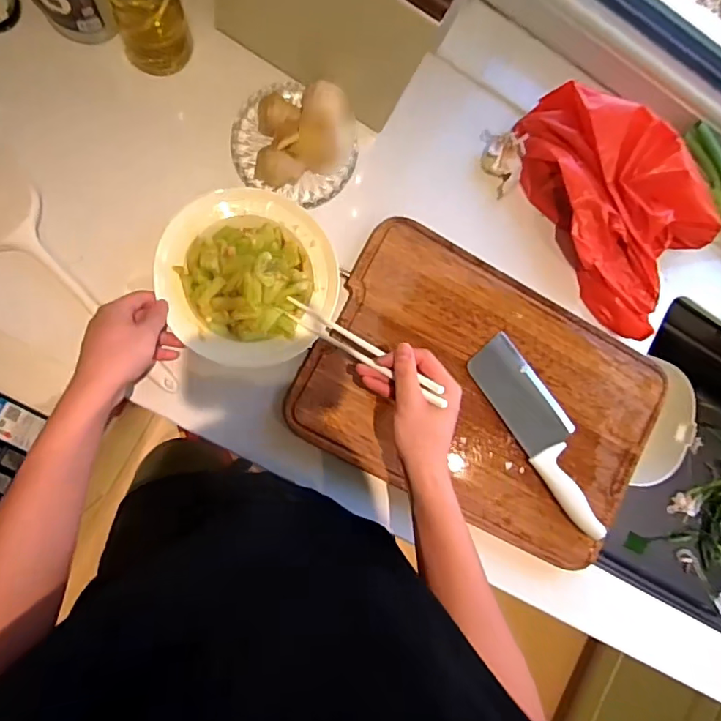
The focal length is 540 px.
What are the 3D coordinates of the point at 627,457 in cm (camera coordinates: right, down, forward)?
(34.2, 12.4, 69.9)

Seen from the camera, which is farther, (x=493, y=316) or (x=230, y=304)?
(x=493, y=316)

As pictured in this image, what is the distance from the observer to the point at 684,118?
0.688 metres

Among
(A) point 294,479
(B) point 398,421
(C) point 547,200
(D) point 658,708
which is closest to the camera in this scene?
(B) point 398,421

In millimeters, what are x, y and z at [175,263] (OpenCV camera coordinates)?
(-203, -106, 586)

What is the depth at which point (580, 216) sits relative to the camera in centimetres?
65.4

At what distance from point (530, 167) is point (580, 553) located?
487mm

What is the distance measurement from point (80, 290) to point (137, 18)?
29.5 centimetres

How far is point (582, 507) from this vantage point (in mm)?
667

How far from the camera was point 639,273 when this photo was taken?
68.2cm

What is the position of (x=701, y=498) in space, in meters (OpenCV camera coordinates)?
(0.603, 0.243, 0.968)

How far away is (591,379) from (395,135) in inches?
17.06

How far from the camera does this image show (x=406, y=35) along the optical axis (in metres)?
0.530

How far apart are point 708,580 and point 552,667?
2.596ft

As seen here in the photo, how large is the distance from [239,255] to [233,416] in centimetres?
18.6

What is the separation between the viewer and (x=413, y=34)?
52.5 cm

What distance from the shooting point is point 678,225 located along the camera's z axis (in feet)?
2.237

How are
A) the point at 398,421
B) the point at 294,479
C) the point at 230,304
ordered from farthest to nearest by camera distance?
1. the point at 294,479
2. the point at 230,304
3. the point at 398,421

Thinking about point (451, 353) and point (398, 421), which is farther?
point (451, 353)

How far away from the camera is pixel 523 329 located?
2.226 ft

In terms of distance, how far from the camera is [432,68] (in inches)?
27.85

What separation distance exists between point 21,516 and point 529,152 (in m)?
0.659
